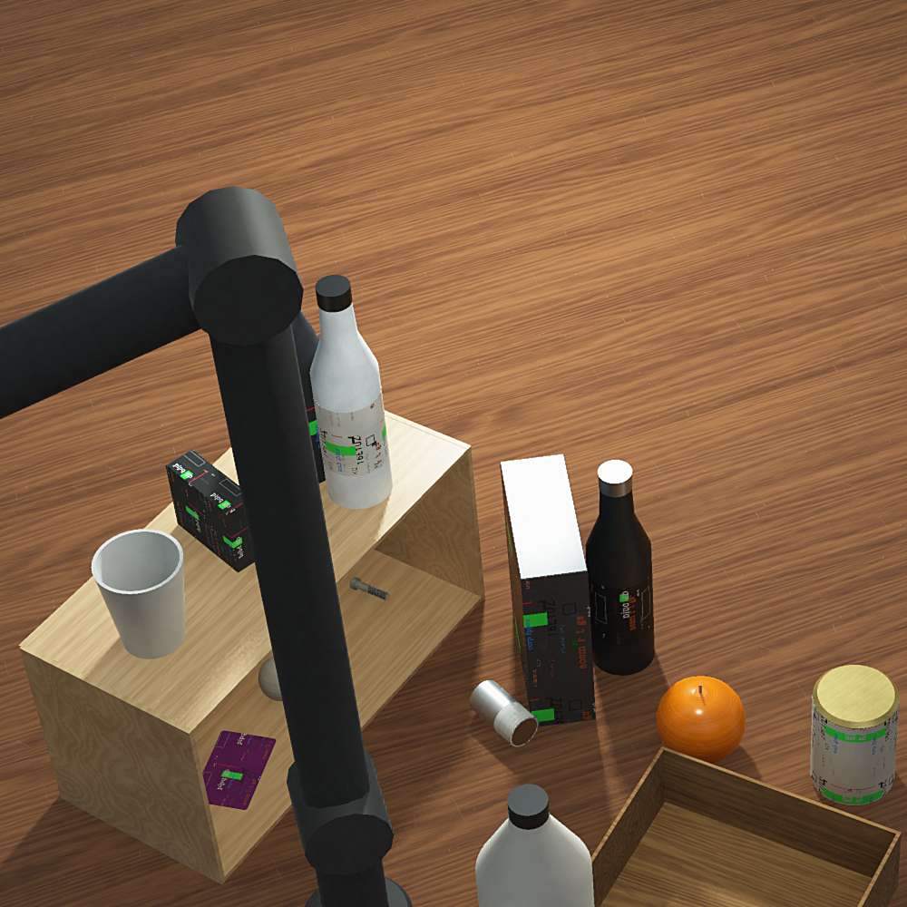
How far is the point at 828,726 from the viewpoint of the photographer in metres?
2.143

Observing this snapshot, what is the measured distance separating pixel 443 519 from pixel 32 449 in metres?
0.511

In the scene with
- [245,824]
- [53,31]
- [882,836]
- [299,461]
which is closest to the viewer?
[299,461]

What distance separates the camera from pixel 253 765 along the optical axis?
89.86 inches

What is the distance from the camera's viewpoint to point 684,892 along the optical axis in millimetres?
2143

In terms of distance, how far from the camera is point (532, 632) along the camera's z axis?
221.5 centimetres

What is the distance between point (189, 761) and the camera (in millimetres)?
2087

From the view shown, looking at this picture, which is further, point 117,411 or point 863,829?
point 117,411

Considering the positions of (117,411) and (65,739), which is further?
(117,411)

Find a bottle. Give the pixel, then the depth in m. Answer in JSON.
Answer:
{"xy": [348, 404], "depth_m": 2.161}

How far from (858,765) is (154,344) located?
82.2 centimetres

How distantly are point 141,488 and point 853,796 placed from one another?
822mm

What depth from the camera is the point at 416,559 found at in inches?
96.37

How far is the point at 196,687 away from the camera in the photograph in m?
2.096

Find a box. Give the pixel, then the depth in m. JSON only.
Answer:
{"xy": [549, 590], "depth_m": 2.182}

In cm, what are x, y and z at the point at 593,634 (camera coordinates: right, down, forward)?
(13.0, 16.8, 232.4)

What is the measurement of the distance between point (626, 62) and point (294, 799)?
136.9 cm

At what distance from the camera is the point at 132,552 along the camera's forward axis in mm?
2122

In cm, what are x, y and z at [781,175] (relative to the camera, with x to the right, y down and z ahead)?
(38.0, -32.2, 290.1)
